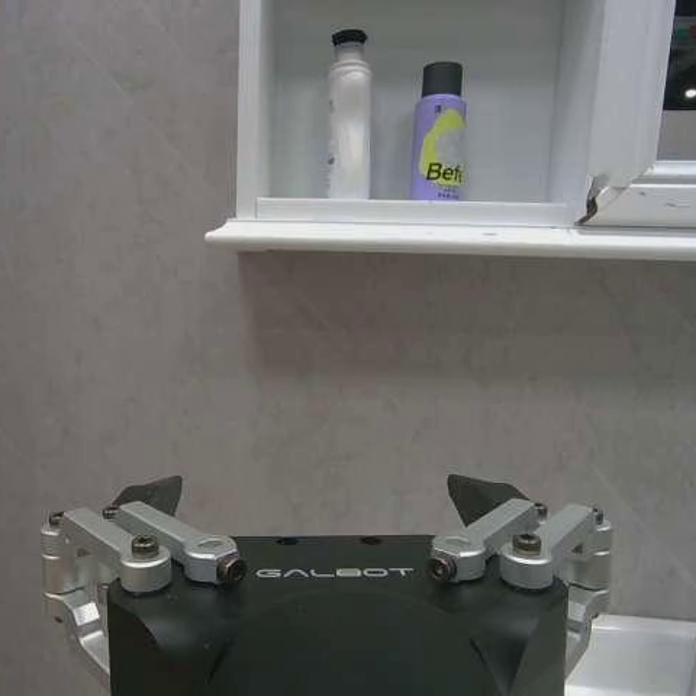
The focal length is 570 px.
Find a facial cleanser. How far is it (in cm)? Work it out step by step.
Position in the image: (348, 112)
Endpoints: (329, 120), (370, 120)
Span in the image = 370 - 329 = 41 px
True span ≈ 3.5 cm
Depth = focal length · true span / span in the image = 570 · 3.5 / 41 = 48.7 cm
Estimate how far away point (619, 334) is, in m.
0.541
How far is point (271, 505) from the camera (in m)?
0.617
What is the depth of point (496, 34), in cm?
53.3
